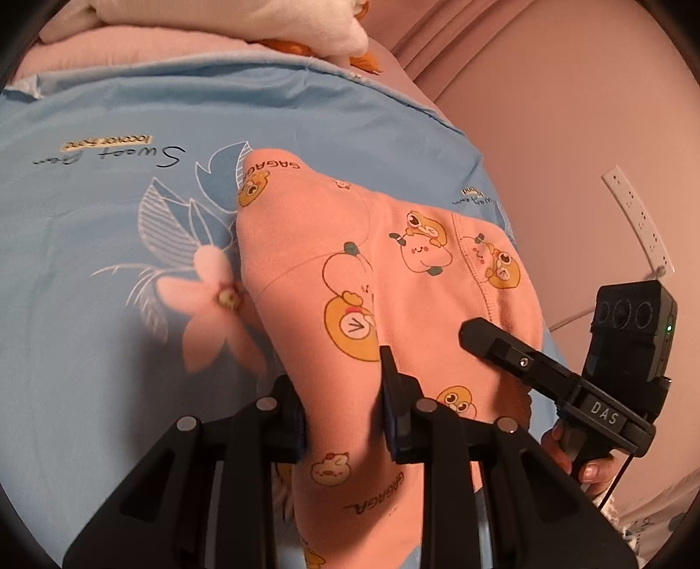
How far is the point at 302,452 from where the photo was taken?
73 mm

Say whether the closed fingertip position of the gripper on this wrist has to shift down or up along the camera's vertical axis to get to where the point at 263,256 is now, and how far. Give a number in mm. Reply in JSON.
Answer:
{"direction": "up", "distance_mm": 47}

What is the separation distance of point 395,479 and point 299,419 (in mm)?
45

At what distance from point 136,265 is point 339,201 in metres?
0.134

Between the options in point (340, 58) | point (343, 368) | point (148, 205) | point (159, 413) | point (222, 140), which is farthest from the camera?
point (340, 58)

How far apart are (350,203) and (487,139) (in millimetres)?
1221

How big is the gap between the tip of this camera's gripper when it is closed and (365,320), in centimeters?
4.0

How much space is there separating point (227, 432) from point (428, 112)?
567 mm

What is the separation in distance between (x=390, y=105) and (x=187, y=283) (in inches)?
15.37

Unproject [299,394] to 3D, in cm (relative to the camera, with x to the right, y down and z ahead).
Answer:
(-1.7, 3.5, 8.3)

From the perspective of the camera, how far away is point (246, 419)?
6.7cm

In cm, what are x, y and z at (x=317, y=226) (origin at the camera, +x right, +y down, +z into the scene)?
(-1.4, -2.6, 11.1)

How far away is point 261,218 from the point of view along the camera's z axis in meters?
0.109

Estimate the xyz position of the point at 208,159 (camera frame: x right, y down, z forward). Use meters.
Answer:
(-0.131, -0.119, 0.203)

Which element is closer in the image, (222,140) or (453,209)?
(222,140)

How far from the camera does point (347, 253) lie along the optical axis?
111mm

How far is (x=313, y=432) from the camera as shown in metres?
0.077

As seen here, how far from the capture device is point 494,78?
0.861 meters

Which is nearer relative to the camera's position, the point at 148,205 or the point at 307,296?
the point at 307,296

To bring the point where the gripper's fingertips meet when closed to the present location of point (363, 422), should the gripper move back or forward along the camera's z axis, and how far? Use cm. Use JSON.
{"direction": "back", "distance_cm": 5.1}

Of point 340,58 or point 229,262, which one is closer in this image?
point 229,262

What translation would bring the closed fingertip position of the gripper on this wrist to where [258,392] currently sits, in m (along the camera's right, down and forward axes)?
(-0.054, 0.026, 0.013)

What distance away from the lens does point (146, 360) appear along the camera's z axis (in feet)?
0.373

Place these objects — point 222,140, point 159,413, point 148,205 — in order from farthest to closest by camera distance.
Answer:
1. point 222,140
2. point 148,205
3. point 159,413

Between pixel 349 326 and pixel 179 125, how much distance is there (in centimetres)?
26.7

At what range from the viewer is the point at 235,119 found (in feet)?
0.774

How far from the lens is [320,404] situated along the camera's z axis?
80mm
